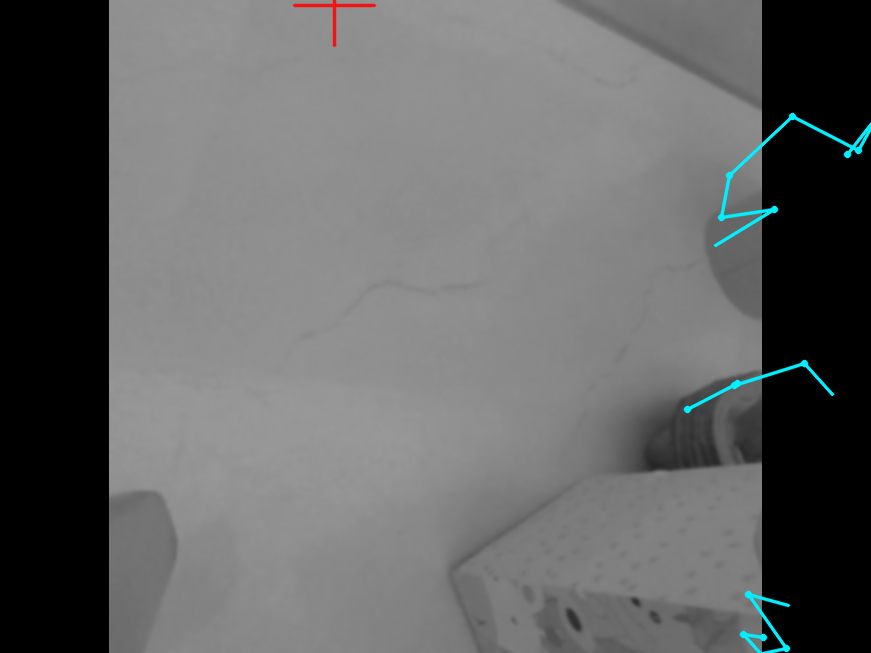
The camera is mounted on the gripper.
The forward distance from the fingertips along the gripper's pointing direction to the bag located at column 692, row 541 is 82 mm.
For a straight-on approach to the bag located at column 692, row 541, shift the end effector 83 mm to the right and 96 mm down.
